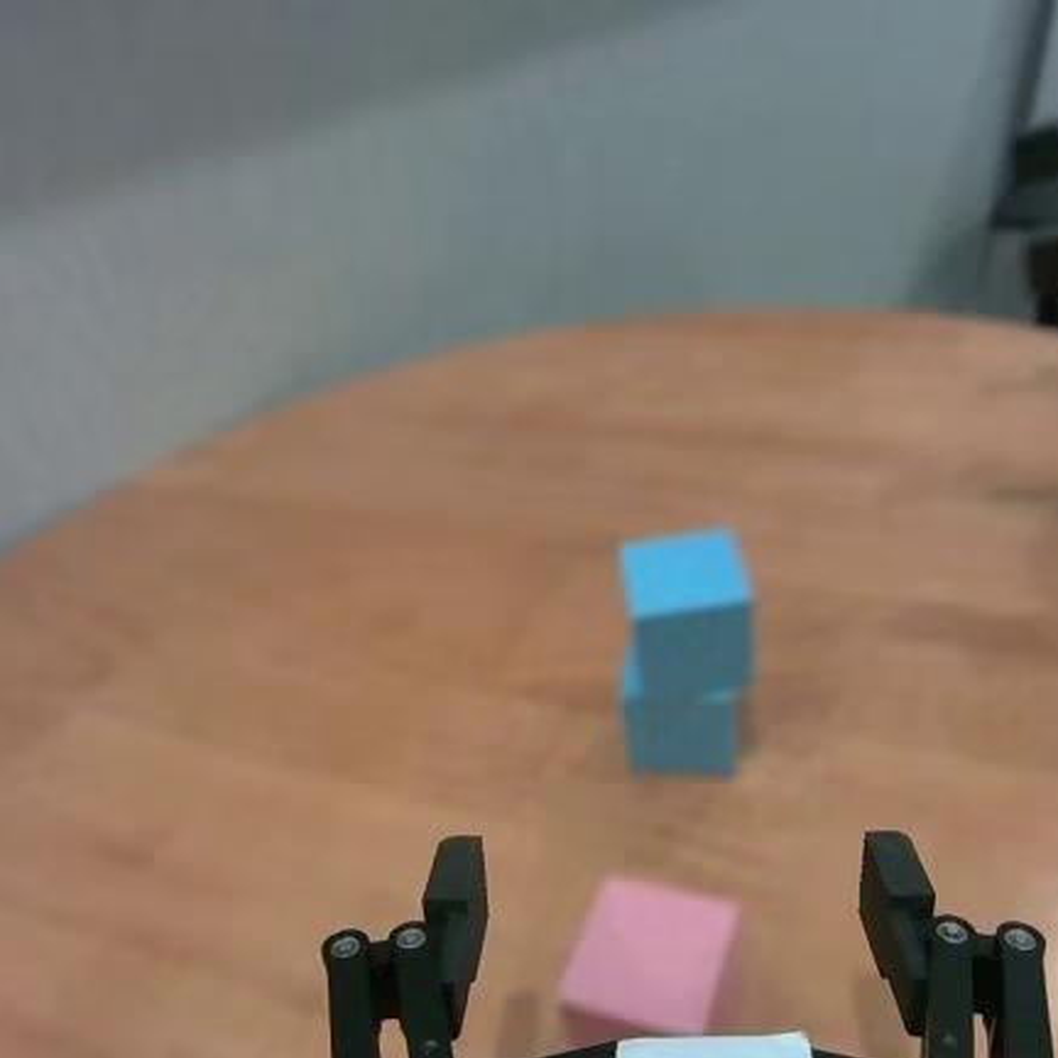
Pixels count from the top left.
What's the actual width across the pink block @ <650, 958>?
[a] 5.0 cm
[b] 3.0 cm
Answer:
b
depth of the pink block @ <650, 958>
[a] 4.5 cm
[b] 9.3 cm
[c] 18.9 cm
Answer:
c
